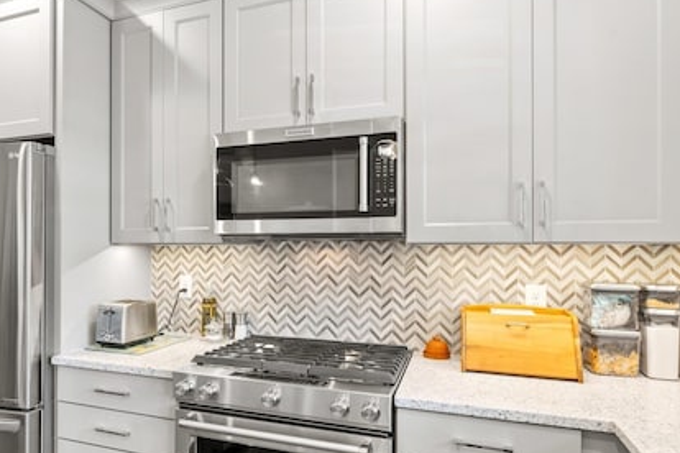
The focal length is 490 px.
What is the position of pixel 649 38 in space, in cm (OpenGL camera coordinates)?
(101, 61, -177)

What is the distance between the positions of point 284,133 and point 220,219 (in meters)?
0.45

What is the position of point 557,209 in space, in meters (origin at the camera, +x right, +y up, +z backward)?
(0.76, 0.06, -1.83)

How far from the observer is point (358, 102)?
6.61 ft

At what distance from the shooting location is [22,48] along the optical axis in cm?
212

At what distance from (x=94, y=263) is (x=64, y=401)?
0.63 m

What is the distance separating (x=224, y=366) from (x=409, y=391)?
2.28ft

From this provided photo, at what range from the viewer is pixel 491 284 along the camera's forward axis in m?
2.17

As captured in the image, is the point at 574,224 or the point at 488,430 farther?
the point at 574,224

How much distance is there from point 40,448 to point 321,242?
1.52m

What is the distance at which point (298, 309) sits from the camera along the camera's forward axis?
239 cm

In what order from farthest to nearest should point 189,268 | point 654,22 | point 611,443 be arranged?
1. point 189,268
2. point 654,22
3. point 611,443

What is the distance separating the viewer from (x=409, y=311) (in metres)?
2.25

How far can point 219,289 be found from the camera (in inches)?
98.7

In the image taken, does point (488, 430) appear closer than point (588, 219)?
Yes

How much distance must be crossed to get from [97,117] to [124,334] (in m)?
1.04

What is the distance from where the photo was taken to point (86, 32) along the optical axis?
2197 mm

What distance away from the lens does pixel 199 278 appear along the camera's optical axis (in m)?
2.55

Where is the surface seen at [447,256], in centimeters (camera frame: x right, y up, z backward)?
(46, -14, -222)

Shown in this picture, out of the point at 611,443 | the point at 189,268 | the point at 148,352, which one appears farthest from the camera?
the point at 189,268

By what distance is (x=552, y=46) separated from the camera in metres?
1.85

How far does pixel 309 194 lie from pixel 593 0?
1.19 m

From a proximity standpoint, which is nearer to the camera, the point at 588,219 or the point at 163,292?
the point at 588,219
